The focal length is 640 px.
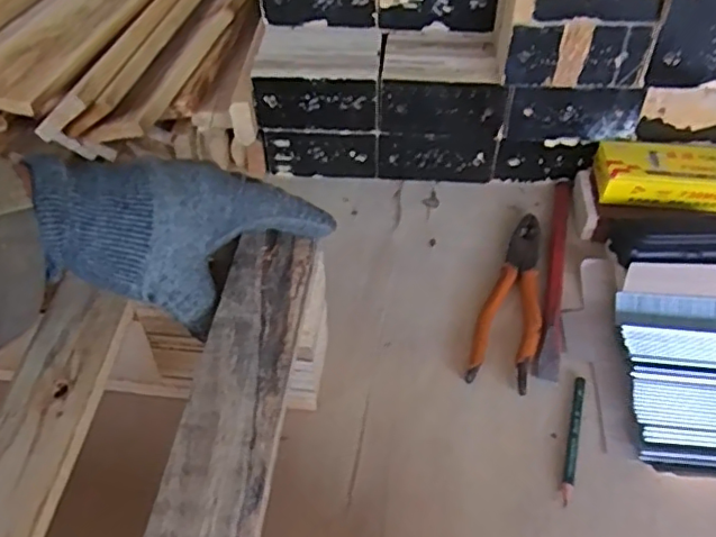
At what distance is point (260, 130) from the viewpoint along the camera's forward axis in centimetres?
64.4

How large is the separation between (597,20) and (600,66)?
0.043 meters

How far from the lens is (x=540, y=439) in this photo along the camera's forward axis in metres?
0.465

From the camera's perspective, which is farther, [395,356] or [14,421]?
[395,356]

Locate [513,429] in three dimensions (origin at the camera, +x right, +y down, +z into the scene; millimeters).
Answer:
(115, 119, 472)

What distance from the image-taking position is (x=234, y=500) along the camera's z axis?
11.86 inches

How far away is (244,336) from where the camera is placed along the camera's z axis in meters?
0.364

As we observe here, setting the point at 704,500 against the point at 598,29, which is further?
the point at 598,29

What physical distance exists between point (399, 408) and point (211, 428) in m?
0.195

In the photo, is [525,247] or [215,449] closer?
[215,449]

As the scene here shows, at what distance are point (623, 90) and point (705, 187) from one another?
0.114 meters

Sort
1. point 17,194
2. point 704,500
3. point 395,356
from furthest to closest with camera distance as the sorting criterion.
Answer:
1. point 395,356
2. point 704,500
3. point 17,194

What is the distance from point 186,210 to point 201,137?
34.4 cm

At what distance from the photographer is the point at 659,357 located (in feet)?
1.597

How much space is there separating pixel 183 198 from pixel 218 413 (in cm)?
12.0

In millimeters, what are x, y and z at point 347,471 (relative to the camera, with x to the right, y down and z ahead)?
(-7, 144, 453)

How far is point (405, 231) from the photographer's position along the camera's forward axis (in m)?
0.624

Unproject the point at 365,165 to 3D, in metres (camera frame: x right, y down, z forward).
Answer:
(0.008, -0.108, 0.667)

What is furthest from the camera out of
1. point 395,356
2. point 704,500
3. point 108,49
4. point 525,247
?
point 108,49

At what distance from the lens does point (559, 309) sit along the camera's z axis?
0.539 meters

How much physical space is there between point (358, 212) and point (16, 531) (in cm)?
42.3

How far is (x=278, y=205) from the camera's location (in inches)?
15.59

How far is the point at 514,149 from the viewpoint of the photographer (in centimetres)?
63.9
